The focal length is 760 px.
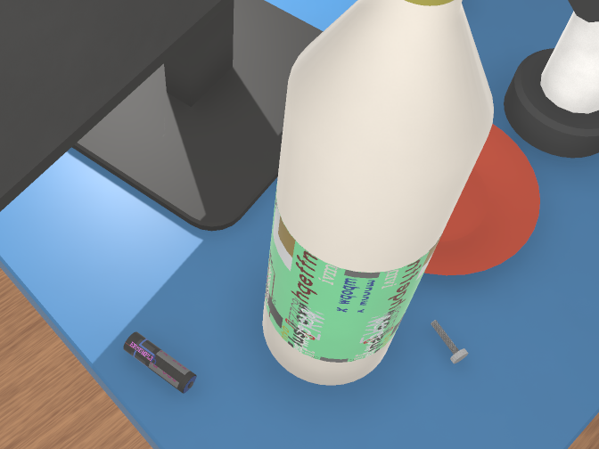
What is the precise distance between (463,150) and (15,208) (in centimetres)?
36.5

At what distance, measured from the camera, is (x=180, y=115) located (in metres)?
0.60

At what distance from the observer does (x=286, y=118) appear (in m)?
0.33

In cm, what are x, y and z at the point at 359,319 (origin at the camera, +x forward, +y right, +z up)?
(41.5, 3.2, -5.1)

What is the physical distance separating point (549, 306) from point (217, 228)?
0.24 meters

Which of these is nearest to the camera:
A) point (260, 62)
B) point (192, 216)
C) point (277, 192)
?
point (277, 192)

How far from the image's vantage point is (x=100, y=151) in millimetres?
572

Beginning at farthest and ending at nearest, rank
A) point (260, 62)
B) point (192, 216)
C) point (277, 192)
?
point (260, 62) → point (192, 216) → point (277, 192)

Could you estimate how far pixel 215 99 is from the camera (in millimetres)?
608

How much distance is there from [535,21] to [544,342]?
1.040 ft

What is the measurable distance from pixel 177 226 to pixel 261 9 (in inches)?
8.95

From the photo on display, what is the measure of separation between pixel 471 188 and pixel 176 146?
227mm

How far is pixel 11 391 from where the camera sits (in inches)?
52.64

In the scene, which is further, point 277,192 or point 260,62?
point 260,62

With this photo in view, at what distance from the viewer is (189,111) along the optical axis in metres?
0.60

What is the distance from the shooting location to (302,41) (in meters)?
0.65

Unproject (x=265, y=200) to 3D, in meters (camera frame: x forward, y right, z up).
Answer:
(0.573, -0.026, 0.018)

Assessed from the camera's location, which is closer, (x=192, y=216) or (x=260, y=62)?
(x=192, y=216)

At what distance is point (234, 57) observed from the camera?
24.96 inches

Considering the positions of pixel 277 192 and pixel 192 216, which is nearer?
pixel 277 192

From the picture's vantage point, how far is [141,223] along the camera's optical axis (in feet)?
1.81

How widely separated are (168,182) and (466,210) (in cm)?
22.4

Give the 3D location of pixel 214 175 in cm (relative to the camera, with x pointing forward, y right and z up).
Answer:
(56.9, -6.4, 3.7)
